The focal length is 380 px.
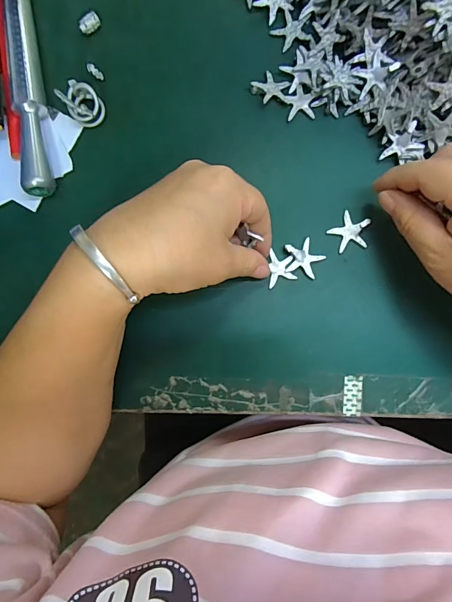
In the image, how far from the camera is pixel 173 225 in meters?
0.19

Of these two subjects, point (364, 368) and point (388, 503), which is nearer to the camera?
point (388, 503)

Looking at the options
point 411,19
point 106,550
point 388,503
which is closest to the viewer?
point 106,550

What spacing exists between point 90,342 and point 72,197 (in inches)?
5.48

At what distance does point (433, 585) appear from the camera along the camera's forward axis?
170 mm

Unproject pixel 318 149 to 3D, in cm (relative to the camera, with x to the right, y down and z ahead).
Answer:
(6.8, -11.0, 28.4)

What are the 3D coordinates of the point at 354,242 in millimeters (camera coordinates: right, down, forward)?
(92, -41, 275)

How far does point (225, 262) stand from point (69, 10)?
0.779 feet

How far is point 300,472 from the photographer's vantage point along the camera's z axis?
0.727 feet

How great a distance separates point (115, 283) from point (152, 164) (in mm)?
142

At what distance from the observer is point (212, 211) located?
200 millimetres

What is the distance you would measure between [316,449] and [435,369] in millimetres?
105

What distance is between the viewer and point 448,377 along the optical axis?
26.7cm

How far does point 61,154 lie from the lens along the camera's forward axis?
0.28 m

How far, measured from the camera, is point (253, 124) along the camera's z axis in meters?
0.29

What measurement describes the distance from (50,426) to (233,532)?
0.11 m

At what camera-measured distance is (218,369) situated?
0.889 ft

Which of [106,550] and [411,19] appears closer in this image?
[106,550]

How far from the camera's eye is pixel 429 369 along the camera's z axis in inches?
10.52

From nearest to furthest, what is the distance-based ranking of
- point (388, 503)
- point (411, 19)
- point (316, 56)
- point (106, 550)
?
1. point (106, 550)
2. point (388, 503)
3. point (411, 19)
4. point (316, 56)

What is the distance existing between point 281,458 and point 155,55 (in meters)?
0.30

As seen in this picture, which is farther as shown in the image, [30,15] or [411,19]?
[30,15]

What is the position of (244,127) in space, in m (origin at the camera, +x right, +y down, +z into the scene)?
(0.013, -0.129, 0.288)
